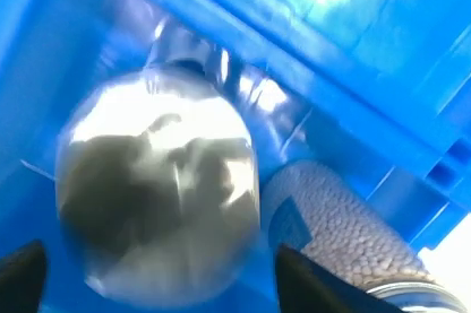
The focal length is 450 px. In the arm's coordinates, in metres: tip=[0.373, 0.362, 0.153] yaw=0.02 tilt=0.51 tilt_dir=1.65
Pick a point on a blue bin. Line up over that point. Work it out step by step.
Blue bin: at (405, 62)
Spot straight below the gripper: (159, 249)
Offset right in the image: about 0.132 m
Offset up in the image: about 0.052 m
Image right, in the arm's axes = (cos(yaw), sin(yaw)) = (cos(0.02), sin(0.02)) = (1.000, 0.020)
Image up, in the arm's axes = (-sin(yaw), cos(yaw)) = (-0.020, 1.000)
Move = offset right * image right + offset up * image up = 0.132 * (1.000, 0.020) + 0.052 * (-0.020, 1.000) = (0.131, 0.055) m
Target = tip + move = (0.373, 0.362) + (0.131, 0.055) = (0.504, 0.417) m
Distance to move = sqrt(0.131^2 + 0.055^2) = 0.142 m
Already lined up (within 0.02 m)? 0.142 >= 0.02, so no
